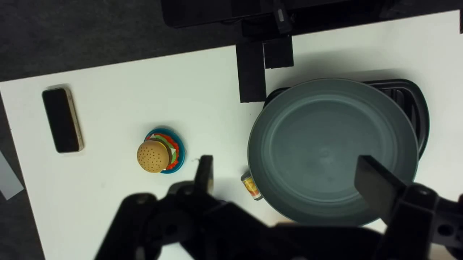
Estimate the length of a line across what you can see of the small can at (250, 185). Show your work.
Physical size ≈ 5.6 cm
Opposite edges: (244, 174), (258, 200)
Apparent size = sqrt((258 - 244)^2 + (200 - 174)^2) = 30 px
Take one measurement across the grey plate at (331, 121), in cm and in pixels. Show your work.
Physical size ≈ 25.4 cm
Opposite edges: (248, 150), (417, 153)
Apparent size = sqrt((417 - 248)^2 + (153 - 150)^2) = 169 px
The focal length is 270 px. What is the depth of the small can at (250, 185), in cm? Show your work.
Distance = focal length * physical size / apparent size = 270 * 5.6 / 30 = 50.4 cm
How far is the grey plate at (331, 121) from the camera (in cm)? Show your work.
Distance = focal length * physical size / apparent size = 270 * 25.4 / 169 = 40.6 cm
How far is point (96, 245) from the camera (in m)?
0.689
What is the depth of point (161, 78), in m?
0.542
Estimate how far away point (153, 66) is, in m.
0.541
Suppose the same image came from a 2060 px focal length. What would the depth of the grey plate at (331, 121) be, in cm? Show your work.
Distance = focal length * physical size / apparent size = 2060 * 25.4 / 169 = 309.6 cm
